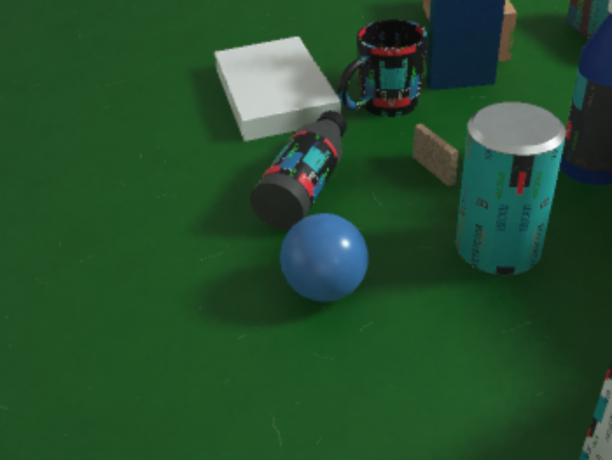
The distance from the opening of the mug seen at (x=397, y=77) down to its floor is 3.1 inches.
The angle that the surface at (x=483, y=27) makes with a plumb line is 0 degrees.
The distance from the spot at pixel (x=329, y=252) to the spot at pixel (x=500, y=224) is 5.1 inches.
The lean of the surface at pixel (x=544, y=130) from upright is 90 degrees.
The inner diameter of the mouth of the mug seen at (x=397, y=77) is 2.6 inches.
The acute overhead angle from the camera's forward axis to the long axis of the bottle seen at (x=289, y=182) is 25 degrees.
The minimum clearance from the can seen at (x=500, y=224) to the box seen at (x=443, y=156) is 2.2 inches.
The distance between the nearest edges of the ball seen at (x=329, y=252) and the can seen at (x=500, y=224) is 3.1 inches.
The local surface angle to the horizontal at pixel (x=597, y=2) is 90 degrees.
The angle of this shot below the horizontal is 41 degrees.
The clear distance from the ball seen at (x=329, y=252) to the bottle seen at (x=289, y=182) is 1.3 inches.
